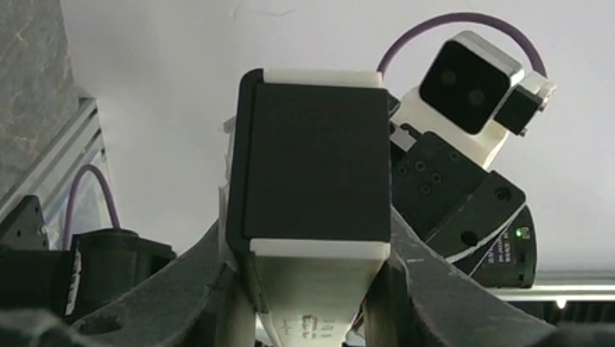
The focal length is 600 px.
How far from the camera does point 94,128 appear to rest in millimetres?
768

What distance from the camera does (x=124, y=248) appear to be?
495mm

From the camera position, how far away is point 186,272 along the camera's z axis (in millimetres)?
94

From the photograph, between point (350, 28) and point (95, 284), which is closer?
point (95, 284)

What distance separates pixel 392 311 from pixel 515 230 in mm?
304

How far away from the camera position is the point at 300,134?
0.09 metres

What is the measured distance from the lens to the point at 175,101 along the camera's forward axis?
2.515 ft

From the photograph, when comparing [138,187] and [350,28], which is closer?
[350,28]

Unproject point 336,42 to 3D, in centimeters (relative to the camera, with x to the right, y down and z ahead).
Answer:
(3.6, -16.2, 72.8)

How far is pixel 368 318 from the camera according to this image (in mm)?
112

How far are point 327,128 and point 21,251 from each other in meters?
0.51

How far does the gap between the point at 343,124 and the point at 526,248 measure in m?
0.31

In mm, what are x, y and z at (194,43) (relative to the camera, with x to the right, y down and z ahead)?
(-138, -160, 728)

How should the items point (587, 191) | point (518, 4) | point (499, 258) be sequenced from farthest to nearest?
1. point (587, 191)
2. point (518, 4)
3. point (499, 258)

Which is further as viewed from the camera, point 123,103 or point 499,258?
point 123,103

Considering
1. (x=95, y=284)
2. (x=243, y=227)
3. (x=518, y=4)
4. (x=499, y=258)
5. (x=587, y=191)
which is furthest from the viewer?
(x=587, y=191)

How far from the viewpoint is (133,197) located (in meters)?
0.84

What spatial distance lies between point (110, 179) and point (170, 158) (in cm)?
9.0

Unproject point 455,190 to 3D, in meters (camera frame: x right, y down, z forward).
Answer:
(0.074, 0.008, 0.299)

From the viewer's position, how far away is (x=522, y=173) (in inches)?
32.22

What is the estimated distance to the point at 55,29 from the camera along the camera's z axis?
65.2 cm

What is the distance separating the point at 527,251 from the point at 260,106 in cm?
31.8

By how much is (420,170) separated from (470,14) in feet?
1.46
